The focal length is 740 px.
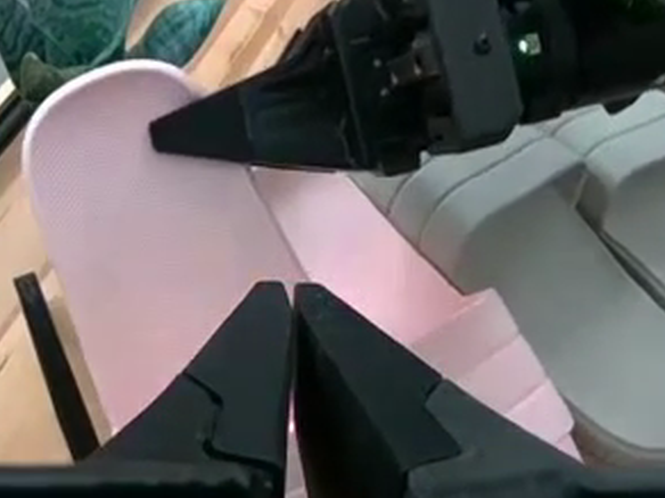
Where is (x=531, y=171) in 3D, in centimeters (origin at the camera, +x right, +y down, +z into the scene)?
(9.9, -4.0, 38.8)

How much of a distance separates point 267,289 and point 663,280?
0.346m

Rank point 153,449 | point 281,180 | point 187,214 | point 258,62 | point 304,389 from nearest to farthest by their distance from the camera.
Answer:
1. point 153,449
2. point 304,389
3. point 187,214
4. point 281,180
5. point 258,62

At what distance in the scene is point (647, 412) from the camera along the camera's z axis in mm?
368

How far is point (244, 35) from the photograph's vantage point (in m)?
0.694

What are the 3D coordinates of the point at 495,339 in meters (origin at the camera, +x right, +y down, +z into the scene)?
(0.070, 0.039, 0.340)

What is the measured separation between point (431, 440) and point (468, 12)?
20.0 cm

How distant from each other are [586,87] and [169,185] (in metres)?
0.163

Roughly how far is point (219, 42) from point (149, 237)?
17.63 inches

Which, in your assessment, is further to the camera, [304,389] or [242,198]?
[242,198]

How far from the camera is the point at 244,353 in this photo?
3.14 inches

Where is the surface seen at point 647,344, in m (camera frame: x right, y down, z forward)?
(0.150, 0.045, 0.383)

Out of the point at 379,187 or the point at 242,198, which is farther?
the point at 379,187

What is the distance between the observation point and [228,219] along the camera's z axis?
0.287 m

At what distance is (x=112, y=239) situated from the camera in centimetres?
27.7

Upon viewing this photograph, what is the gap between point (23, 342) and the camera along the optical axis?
499 mm

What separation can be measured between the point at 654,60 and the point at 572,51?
0.107 feet

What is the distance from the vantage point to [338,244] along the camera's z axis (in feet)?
1.222

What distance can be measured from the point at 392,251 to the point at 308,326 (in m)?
0.299

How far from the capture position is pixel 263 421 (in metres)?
0.065

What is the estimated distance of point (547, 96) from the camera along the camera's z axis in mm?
282

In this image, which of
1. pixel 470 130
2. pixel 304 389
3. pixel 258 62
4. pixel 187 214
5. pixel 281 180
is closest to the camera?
pixel 304 389

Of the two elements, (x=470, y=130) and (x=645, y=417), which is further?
(x=645, y=417)
